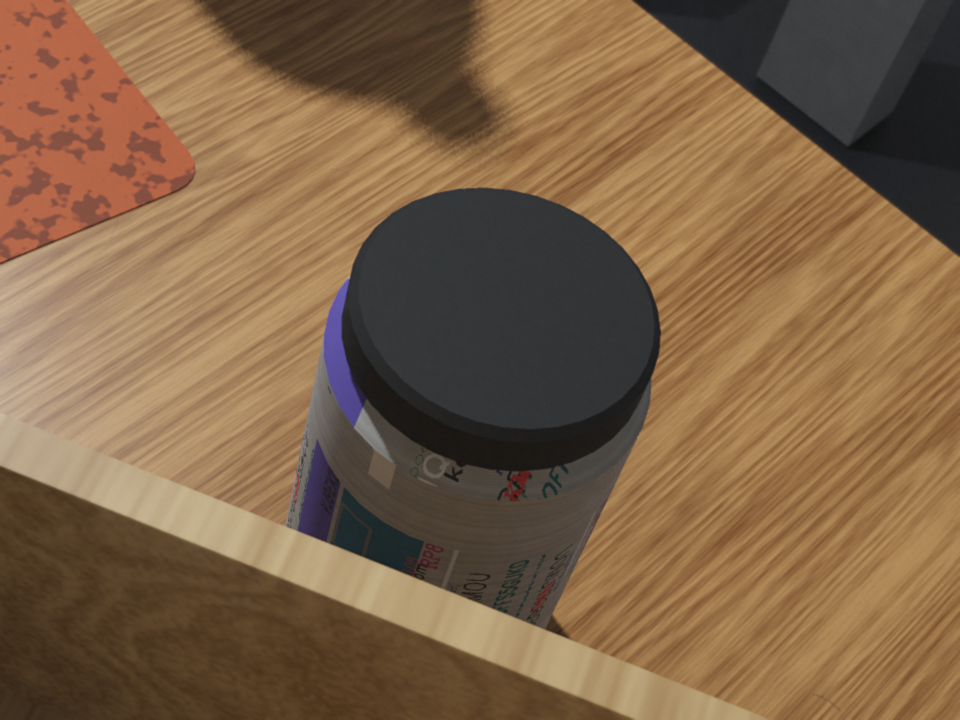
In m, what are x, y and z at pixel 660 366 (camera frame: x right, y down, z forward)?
(0.057, 0.002, 0.548)

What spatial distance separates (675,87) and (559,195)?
0.246ft

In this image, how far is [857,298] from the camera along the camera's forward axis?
582 mm

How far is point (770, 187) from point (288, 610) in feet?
1.278

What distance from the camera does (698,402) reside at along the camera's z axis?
1.779 ft

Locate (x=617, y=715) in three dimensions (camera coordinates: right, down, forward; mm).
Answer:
(19, 50, 243)

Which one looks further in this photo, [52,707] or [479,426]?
[479,426]

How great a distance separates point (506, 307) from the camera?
1.197 ft

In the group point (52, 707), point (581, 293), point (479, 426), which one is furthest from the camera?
point (581, 293)

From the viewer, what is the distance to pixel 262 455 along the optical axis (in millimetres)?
500

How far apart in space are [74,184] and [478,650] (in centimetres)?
34.1

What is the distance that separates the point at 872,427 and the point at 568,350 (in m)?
0.218

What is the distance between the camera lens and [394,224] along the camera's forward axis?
372 millimetres

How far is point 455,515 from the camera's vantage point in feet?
1.200

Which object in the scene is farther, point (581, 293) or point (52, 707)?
point (581, 293)

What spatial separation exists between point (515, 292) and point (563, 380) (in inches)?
0.94

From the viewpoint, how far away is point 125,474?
0.249 metres

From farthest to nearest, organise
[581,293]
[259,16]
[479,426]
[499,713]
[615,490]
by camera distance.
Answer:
[259,16] > [615,490] > [581,293] > [479,426] > [499,713]

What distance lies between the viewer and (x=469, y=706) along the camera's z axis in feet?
0.836

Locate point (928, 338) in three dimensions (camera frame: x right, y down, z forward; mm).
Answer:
(150, -7, 577)

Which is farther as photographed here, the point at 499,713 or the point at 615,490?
the point at 615,490

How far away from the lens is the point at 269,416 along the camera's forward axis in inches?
20.01

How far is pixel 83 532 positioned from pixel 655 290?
33.8cm
